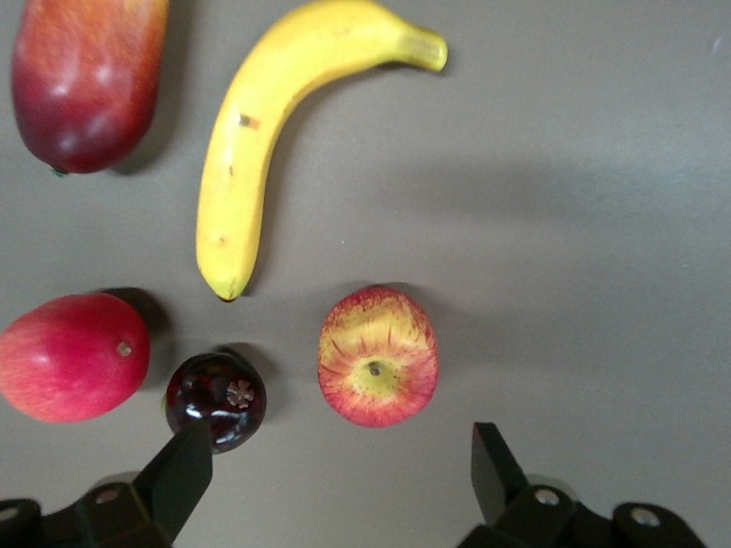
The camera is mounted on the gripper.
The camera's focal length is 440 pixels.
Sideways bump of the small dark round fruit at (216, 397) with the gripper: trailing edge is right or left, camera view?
right
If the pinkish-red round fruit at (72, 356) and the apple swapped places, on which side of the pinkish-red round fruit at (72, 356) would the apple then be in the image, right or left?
left
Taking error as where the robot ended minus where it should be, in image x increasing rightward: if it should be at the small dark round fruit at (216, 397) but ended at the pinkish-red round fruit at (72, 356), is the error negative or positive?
negative
